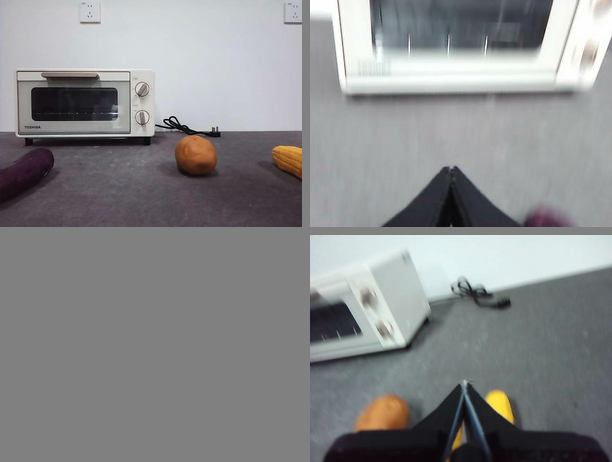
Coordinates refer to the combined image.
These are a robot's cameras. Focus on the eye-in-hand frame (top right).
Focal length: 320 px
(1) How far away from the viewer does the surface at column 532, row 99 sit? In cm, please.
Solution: 52.5 centimetres
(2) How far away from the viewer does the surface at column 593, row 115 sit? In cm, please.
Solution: 50.4 centimetres
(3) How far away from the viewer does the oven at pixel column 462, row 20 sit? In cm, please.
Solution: 39.5 centimetres
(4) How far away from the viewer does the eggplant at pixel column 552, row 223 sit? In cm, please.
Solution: 30.4 centimetres
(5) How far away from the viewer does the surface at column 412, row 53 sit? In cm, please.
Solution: 40.0 centimetres
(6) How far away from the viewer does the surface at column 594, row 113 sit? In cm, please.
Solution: 50.8 centimetres
